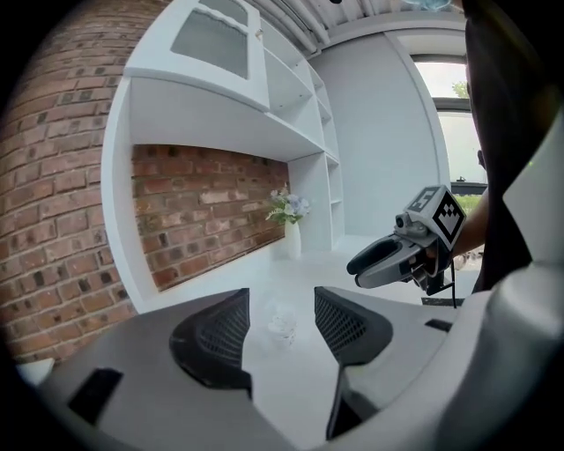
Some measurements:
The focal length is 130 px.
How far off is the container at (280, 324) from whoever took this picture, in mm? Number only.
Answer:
208
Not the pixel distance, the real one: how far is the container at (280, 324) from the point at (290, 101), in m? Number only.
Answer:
0.926
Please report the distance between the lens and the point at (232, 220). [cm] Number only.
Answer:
56.0
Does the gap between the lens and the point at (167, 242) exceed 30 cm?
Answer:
Yes
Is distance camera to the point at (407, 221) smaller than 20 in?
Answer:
Yes
